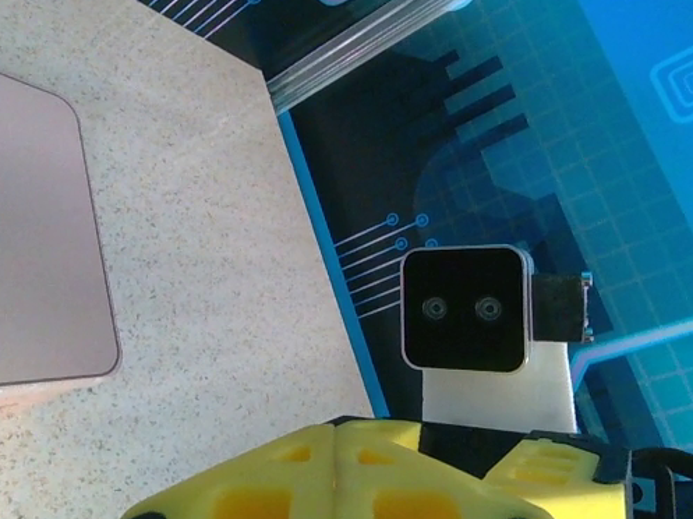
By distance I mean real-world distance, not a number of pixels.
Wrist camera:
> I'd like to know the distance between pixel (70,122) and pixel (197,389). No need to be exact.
I get 23 cm.
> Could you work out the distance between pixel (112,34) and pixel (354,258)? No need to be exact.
Close to 42 cm.
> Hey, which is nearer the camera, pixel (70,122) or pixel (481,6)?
It's pixel (70,122).
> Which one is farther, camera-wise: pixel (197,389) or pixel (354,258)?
Probably pixel (354,258).
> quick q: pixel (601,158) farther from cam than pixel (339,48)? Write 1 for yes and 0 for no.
0
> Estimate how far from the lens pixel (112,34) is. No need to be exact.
About 53 cm.
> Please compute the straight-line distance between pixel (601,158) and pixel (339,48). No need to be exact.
Just about 38 cm.
